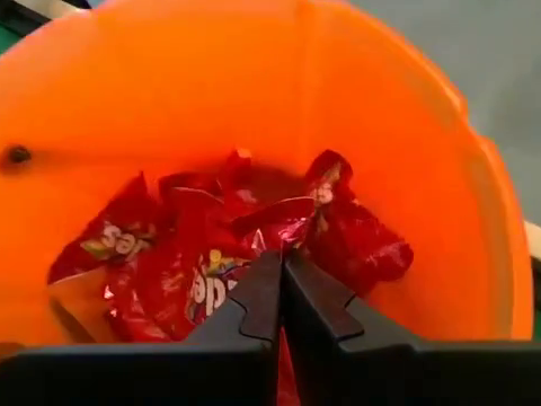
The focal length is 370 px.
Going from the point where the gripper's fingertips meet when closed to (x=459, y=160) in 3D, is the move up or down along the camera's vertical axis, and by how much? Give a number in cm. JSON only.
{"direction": "up", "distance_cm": 3.0}

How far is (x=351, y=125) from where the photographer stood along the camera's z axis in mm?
142

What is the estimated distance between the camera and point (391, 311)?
0.153 metres

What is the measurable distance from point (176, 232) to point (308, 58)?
0.322 ft

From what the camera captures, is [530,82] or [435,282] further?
[530,82]

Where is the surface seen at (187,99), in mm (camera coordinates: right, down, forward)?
(-37, -46, 162)

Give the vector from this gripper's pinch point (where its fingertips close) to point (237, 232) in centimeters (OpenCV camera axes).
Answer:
(-1.8, -0.6, 4.7)

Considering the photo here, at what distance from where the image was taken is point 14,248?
0.454ft

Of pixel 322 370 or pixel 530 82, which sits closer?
pixel 322 370

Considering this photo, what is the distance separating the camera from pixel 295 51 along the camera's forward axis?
0.426ft

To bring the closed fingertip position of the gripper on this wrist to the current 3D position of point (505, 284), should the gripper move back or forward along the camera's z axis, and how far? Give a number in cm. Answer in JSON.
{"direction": "back", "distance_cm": 2.3}

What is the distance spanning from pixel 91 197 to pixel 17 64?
0.234 feet

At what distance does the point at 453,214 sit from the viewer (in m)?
0.107

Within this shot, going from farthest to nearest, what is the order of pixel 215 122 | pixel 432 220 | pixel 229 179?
pixel 229 179 > pixel 215 122 > pixel 432 220

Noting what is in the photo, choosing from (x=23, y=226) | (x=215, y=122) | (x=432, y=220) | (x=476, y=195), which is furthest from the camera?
(x=215, y=122)

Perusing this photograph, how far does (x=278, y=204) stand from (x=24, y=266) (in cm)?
10.9

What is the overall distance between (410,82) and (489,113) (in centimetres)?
123.2

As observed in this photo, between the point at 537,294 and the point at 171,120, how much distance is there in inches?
8.16

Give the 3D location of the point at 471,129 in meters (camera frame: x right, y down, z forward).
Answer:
(0.051, -0.019, 0.095)

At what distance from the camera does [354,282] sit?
0.168 m

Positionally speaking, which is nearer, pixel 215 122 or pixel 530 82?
pixel 215 122

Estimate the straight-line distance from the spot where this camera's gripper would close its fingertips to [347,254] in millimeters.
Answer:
61

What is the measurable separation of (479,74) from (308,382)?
135.3 cm

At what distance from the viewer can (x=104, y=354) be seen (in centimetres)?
3.3

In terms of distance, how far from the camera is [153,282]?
0.165 metres

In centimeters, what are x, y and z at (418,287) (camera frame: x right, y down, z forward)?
(5.4, 3.1, 13.7)

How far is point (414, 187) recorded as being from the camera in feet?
0.415
